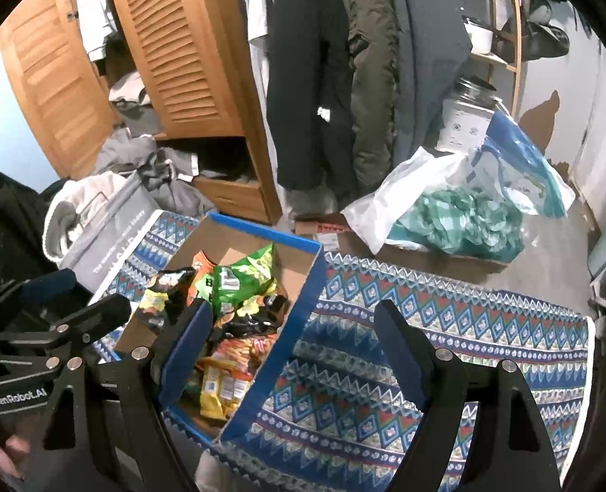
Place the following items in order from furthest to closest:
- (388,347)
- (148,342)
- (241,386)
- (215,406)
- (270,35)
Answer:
(270,35)
(148,342)
(241,386)
(215,406)
(388,347)

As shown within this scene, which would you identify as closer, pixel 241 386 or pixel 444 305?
pixel 241 386

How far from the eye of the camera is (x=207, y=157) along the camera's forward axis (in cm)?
103.3

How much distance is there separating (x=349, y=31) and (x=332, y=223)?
0.644 metres

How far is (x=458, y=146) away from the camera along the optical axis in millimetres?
579

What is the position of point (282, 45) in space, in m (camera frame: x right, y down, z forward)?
(-0.039, -0.425, 0.408)

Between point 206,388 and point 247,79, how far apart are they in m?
0.758

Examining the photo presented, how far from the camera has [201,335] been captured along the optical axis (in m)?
0.095

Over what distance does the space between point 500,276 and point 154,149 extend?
1228 mm

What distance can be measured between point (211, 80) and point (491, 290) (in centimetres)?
84.1

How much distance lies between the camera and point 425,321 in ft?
1.206

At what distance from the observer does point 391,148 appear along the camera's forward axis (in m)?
0.488

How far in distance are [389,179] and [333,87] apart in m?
0.238

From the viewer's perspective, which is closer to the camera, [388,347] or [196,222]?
[388,347]

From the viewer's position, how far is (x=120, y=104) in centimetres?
74.9

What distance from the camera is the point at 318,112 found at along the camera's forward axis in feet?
1.692

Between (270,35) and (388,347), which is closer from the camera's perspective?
(388,347)

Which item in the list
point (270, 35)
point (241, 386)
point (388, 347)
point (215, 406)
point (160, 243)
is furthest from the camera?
point (160, 243)

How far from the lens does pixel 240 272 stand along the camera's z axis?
1.138 ft

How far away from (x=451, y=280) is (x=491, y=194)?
0.714 ft

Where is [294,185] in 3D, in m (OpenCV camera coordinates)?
(-0.021, -0.155, 0.627)

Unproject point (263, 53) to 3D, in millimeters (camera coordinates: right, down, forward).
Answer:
(-91, -465, 472)

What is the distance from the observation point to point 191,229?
56.3cm
